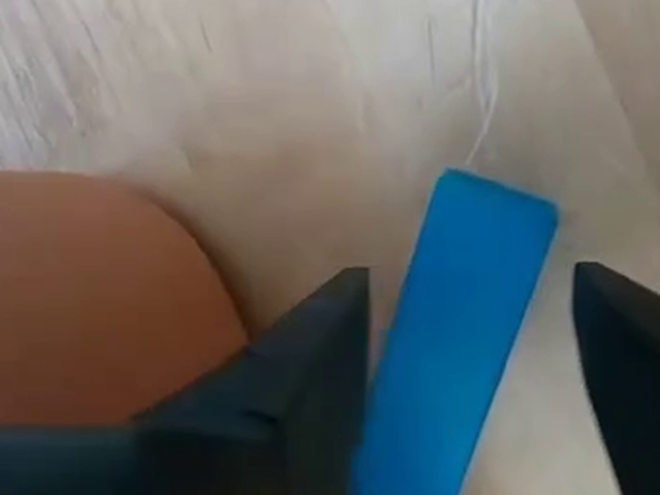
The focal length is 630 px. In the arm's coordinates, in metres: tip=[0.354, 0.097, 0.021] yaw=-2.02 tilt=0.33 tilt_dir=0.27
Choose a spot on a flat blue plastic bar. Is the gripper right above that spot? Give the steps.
Flat blue plastic bar: pixel (460, 341)
Spot straight below the gripper: (483, 283)
Gap right in the image ≈ -0.005 m
Gap up in the image ≈ -0.012 m
Image right, in the arm's axes = (cos(yaw), sin(yaw)) = (cos(-2.02), sin(-2.02)) = (-0.434, -0.901)
Image up, in the arm's axes = (-sin(yaw), cos(yaw)) = (0.901, -0.434)
Move = gap right × image right + gap up × image up = -0.005 × (-0.434, -0.901) + (-0.012) × (0.901, -0.434) = (-0.009, 0.010) m
Target = tip + move = (0.354, 0.097) + (-0.009, 0.010) = (0.345, 0.107) m
Length of the move = √((-0.009)² + 0.010²) = 0.013 m
Lined up (within 0.02 m)? 0.013 < 0.02, so yes
